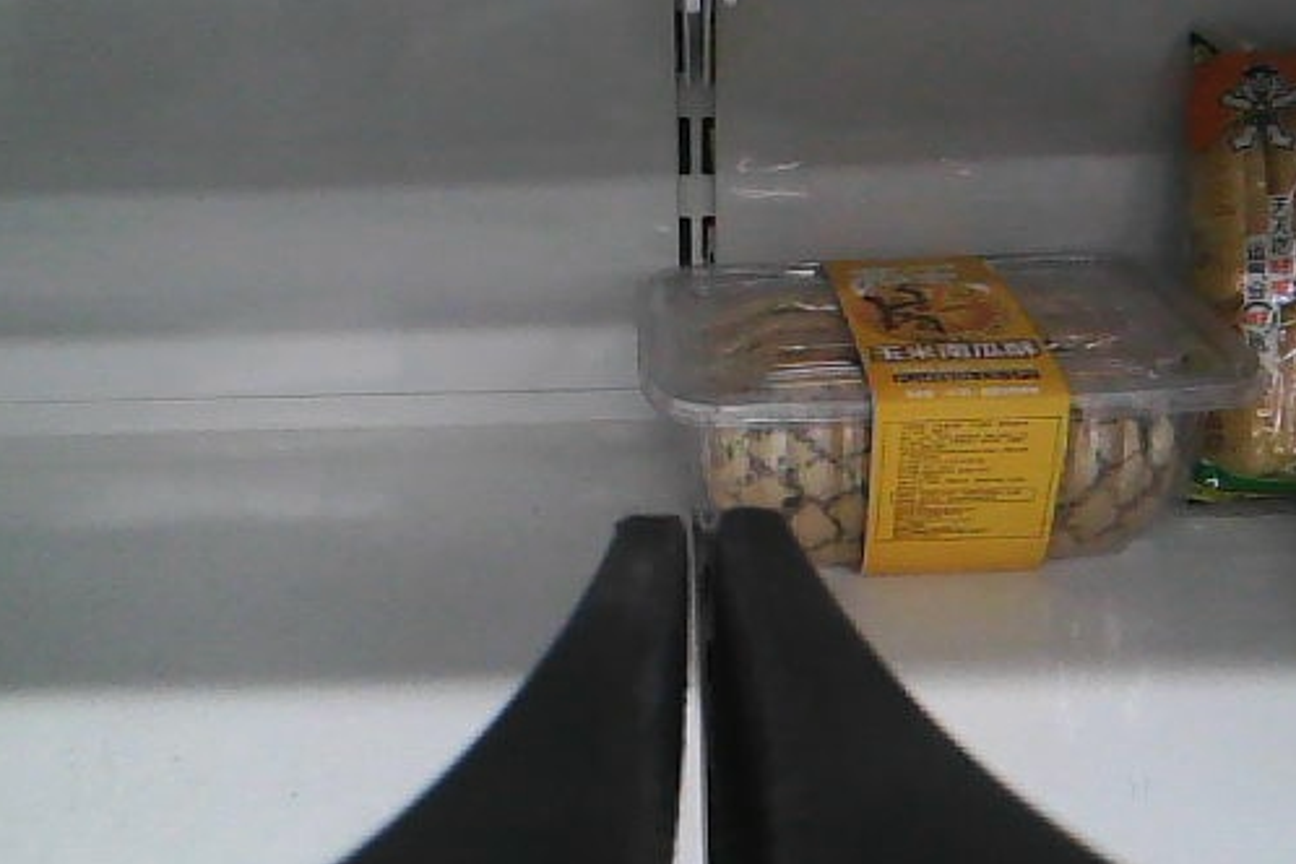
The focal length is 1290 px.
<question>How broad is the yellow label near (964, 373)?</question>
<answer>2.8 in</answer>
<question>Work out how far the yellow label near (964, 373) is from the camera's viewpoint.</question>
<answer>19.2 in</answer>
